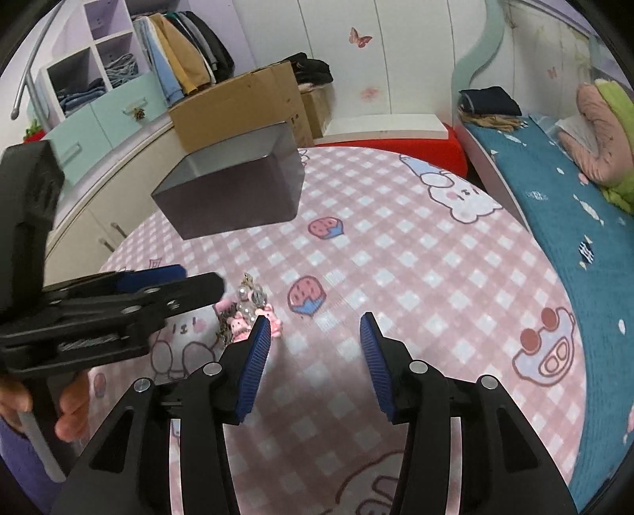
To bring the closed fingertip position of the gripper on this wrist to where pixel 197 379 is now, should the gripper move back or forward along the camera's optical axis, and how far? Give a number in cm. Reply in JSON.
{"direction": "back", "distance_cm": 6.5}

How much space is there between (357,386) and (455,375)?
0.06 m

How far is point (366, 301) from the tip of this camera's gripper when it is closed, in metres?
0.04

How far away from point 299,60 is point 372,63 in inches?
17.59

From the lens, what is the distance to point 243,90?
0.64 meters

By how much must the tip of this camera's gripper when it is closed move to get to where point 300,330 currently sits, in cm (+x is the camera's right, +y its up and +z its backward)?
(-0.9, -0.7, -2.5)

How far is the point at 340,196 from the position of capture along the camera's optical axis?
0.765 feet

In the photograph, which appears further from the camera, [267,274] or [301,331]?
[267,274]

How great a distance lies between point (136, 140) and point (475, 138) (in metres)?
1.51

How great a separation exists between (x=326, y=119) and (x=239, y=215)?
1.26 metres

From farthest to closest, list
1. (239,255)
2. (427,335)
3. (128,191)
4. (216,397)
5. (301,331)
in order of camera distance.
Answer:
(128,191) > (239,255) > (301,331) > (427,335) > (216,397)

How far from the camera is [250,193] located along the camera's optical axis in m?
0.20

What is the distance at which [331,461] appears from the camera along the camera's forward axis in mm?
98

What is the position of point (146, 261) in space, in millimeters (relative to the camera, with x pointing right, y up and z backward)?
(-207, 3, -256)

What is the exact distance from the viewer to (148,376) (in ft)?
0.50

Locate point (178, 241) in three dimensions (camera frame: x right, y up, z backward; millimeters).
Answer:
(-159, 27, -261)

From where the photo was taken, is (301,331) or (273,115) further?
(273,115)

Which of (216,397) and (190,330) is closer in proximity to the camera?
(216,397)

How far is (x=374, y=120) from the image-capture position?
1.17 metres

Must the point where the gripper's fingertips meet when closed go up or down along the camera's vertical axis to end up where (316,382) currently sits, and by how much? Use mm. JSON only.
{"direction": "down", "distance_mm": 32}

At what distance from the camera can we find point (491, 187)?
75.3cm

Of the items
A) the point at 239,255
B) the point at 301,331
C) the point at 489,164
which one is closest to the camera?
the point at 301,331

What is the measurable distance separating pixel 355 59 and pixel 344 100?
0.28m

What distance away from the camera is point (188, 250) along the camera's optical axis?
24.3 centimetres

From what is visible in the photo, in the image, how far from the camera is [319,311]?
0.16 m

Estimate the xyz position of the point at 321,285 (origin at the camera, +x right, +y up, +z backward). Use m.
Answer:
(0.006, -0.015, -0.173)

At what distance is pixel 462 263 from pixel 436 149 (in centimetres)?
112.4
